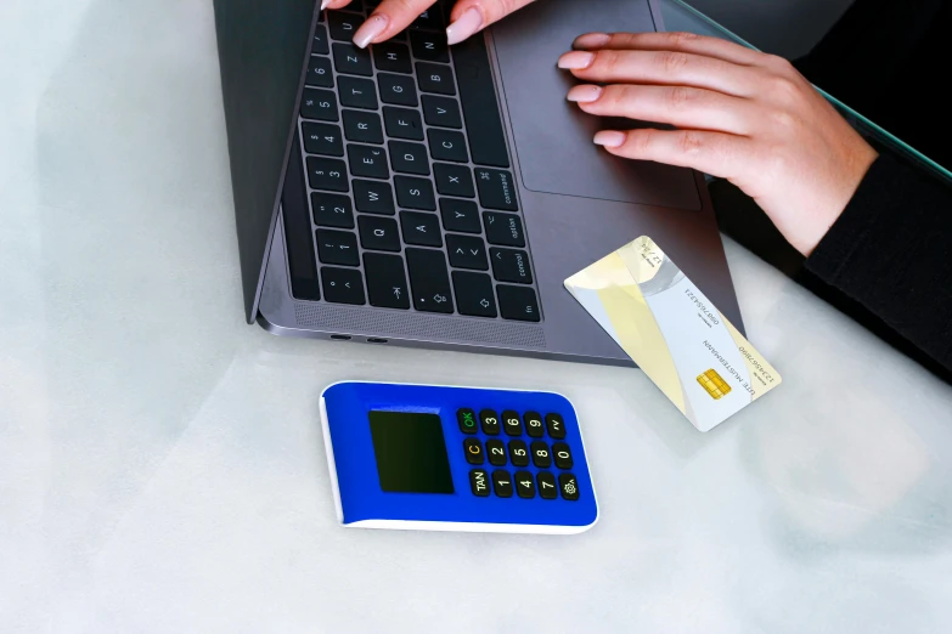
Operator: Would a 0.13m slot accommodate the blue card reader widthwise?
A) No B) Yes
Robot: B
Operator: what depth is the blue card reader at
A) 0.784m B) 0.543m
Robot: B
Operator: If you measured the blue card reader with a tape, what would you get along its longest side?
A) 0.064m B) 0.096m C) 0.145m D) 0.042m
Robot: B
Operator: What is the longest dimension of the credit card located at (672, 333)?
A) 0.057m B) 0.083m C) 0.122m D) 0.039m
Robot: B
